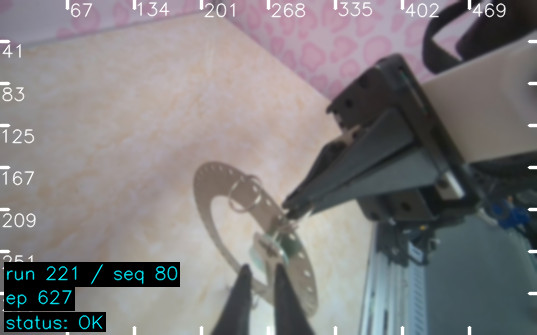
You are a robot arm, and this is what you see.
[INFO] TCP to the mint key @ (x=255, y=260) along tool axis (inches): 1
